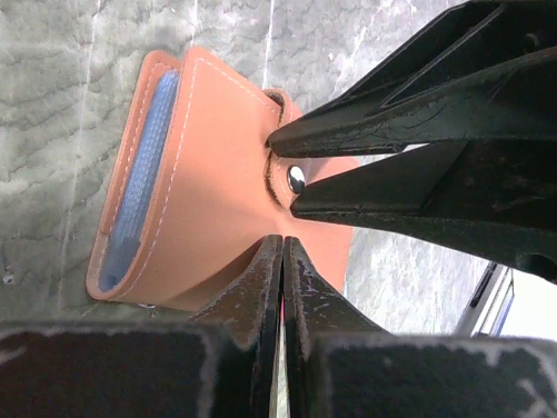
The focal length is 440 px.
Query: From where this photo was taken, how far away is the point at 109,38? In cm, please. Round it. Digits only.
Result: 12
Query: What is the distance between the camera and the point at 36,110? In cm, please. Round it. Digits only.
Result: 11
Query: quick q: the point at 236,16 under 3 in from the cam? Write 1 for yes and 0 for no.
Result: 0
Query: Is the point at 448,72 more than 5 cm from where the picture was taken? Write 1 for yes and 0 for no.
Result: 1
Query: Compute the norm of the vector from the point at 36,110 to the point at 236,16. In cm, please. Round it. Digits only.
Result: 9
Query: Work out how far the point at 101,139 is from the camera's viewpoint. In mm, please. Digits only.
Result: 123
